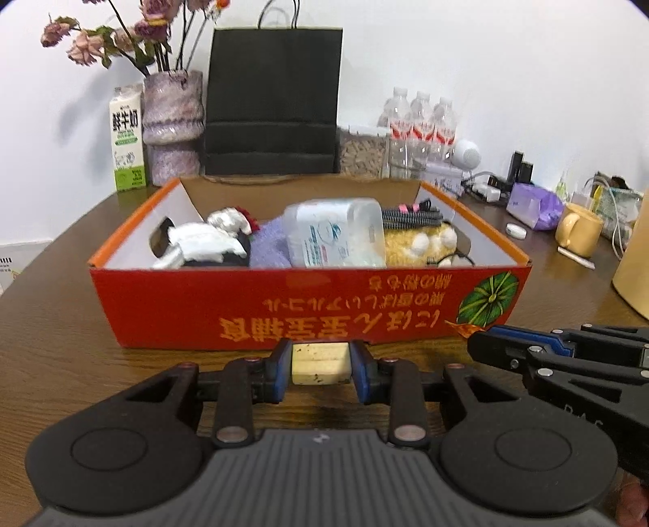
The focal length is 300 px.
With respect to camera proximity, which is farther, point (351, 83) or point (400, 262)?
point (351, 83)

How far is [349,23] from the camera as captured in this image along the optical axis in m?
0.52

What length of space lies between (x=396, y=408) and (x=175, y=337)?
0.562 ft

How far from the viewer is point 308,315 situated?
0.634 feet

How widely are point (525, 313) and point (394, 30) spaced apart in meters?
0.67

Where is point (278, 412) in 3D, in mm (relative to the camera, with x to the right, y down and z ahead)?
(-27, 86, 170)

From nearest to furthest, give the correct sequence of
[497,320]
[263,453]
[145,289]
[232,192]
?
1. [263,453]
2. [145,289]
3. [497,320]
4. [232,192]

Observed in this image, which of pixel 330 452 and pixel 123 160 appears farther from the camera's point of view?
pixel 123 160

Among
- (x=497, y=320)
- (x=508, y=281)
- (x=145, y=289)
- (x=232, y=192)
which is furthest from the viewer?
(x=232, y=192)

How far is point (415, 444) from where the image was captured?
55mm

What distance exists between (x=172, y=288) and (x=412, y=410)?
0.499 feet

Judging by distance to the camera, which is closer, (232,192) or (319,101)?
(232,192)

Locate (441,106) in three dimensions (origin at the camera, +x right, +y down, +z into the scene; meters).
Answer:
(0.295, -0.406, 0.628)

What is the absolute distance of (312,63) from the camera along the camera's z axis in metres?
0.48

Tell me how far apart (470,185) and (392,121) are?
0.27 m

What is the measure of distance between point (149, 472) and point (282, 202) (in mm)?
368

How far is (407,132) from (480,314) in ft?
1.75

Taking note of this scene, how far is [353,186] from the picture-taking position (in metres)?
0.39

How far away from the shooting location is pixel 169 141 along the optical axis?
50.1 cm

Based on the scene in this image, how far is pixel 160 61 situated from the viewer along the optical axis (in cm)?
41.5

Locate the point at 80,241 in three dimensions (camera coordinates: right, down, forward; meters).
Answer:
(-0.357, -0.044, 0.340)

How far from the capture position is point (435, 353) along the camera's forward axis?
21.8cm

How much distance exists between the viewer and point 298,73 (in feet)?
1.60
